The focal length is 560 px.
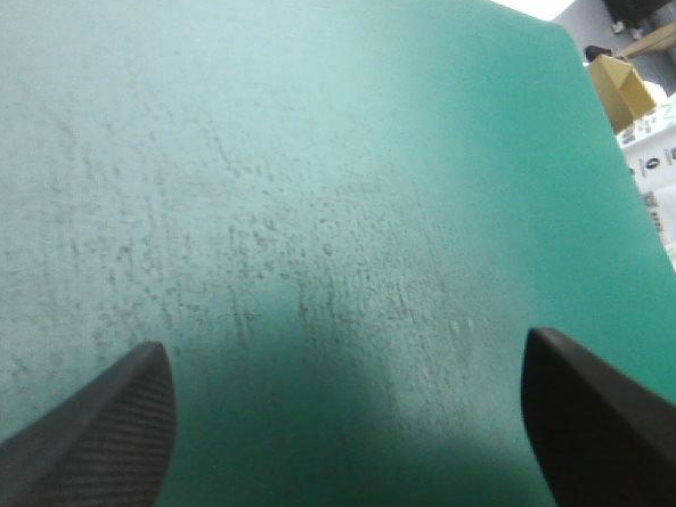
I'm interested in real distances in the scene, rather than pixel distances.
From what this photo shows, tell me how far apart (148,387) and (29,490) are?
0.037m

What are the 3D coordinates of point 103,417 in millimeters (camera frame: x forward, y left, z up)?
(90, 37, -26)

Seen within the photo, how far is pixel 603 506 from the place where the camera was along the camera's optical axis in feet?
0.295

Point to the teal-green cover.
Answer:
(324, 188)

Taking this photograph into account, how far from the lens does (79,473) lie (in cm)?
8.3

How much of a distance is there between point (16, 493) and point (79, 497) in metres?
0.015

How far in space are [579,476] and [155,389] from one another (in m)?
0.077

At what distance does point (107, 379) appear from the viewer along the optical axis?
101mm

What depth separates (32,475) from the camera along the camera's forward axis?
7.3cm

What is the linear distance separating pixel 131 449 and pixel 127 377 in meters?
0.012

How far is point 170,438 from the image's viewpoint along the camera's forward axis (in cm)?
11.8

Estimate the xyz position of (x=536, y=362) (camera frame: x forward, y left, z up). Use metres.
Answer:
(0.111, -0.039, -0.021)

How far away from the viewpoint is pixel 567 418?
0.329ft

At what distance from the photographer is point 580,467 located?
97 mm

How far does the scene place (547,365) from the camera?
0.350 feet
